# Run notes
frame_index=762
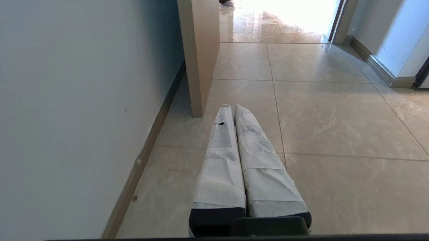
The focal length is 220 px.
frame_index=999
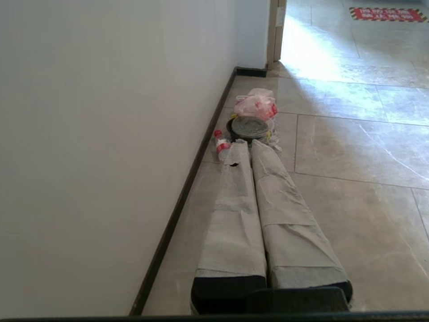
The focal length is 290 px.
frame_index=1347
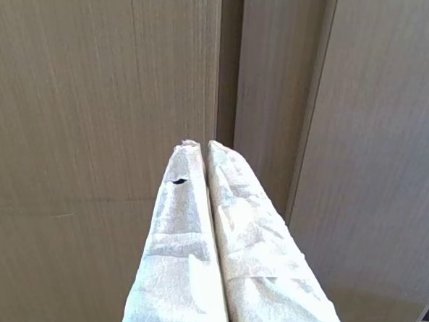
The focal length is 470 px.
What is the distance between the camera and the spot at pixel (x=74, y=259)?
0.450 meters.
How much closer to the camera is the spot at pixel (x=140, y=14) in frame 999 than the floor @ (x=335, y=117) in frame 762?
0.566 meters.
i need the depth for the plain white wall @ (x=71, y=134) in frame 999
0.433 meters.
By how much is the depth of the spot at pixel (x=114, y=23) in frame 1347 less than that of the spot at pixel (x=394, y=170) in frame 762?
0.598 meters.
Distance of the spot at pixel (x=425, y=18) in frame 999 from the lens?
2.376 meters.
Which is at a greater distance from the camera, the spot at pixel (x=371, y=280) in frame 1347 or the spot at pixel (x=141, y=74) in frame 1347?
The spot at pixel (x=371, y=280) in frame 1347.
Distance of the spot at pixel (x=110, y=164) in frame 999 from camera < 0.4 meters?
No.
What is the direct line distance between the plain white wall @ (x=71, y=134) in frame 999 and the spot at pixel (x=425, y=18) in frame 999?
2.996 meters.
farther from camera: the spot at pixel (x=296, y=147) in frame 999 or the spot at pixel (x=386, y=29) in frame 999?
The spot at pixel (x=386, y=29) in frame 999.
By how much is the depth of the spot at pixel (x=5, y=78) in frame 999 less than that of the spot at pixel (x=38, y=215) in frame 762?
0.124 meters.
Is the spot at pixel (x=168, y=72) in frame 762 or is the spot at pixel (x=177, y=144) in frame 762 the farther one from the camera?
The spot at pixel (x=168, y=72) in frame 762.
